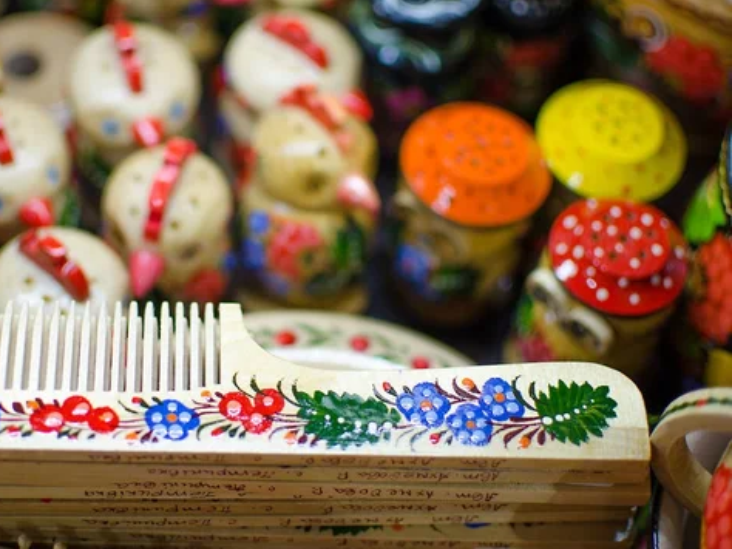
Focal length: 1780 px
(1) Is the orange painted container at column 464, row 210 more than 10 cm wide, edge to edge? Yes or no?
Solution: no
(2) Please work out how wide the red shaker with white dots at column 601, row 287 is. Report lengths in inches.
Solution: approximately 1.7 in
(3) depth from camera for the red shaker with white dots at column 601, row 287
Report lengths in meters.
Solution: approximately 0.524 m
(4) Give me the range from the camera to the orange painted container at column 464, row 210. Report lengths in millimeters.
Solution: approximately 569 mm
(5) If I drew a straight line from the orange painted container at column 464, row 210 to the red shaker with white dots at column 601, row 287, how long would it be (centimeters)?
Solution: approximately 6.2 cm
